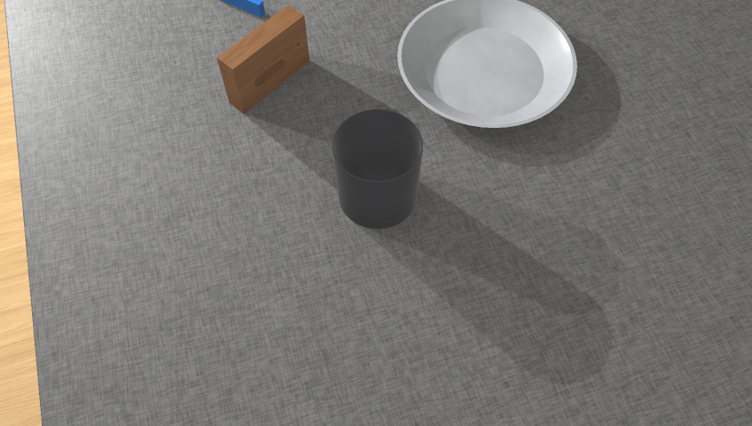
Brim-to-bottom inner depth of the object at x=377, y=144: 0.085 metres
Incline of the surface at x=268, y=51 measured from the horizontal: 90°
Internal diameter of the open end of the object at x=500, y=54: 0.192 metres
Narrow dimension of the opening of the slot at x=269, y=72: 0.014 metres
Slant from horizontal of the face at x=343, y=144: 89°
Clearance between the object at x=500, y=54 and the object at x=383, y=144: 0.067 metres
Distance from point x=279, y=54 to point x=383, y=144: 0.159 metres
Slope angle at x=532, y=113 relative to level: 37°
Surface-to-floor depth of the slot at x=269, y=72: 0.010 metres
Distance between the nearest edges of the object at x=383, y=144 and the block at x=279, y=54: 0.139 metres
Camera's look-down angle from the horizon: 59°
